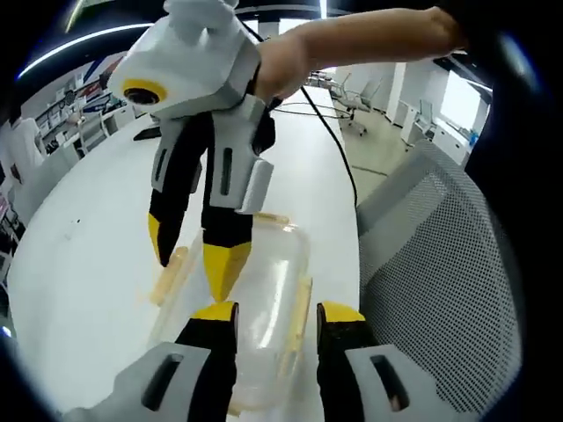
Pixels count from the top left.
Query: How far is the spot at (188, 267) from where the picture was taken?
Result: 0.214 m.
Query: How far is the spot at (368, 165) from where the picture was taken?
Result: 1.980 m.
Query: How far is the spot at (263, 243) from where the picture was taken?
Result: 0.250 m.
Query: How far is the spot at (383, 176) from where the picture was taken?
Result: 1.868 m.
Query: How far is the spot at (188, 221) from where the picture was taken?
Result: 0.268 m.
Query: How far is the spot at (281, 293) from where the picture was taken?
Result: 0.203 m.
